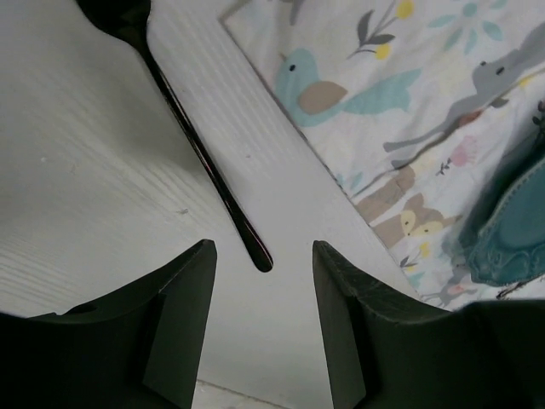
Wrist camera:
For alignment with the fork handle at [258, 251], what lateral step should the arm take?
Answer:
It's 0.4 centimetres to the left.
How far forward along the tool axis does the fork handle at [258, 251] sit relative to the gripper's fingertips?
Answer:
The fork handle at [258, 251]: 2.9 centimetres.
